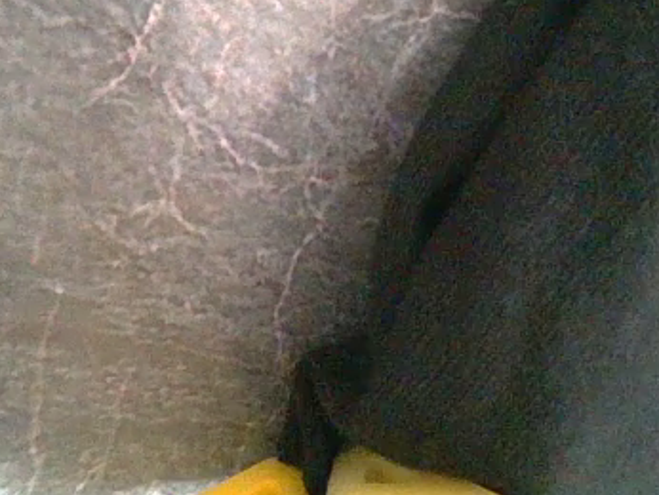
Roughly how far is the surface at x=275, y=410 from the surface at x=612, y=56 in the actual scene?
approx. 58 millimeters
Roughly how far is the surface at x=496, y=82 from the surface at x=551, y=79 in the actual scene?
approx. 6 millimeters
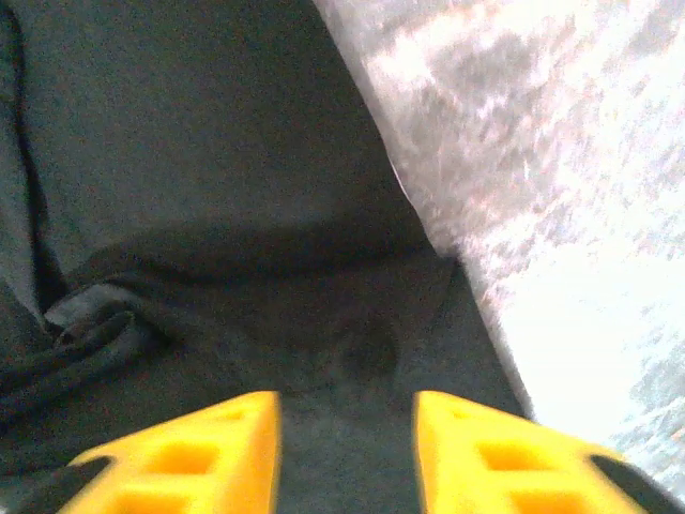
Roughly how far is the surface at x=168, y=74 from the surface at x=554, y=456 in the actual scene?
approx. 146 millimeters
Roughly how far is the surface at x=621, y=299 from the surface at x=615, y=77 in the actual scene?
approx. 62 millimeters
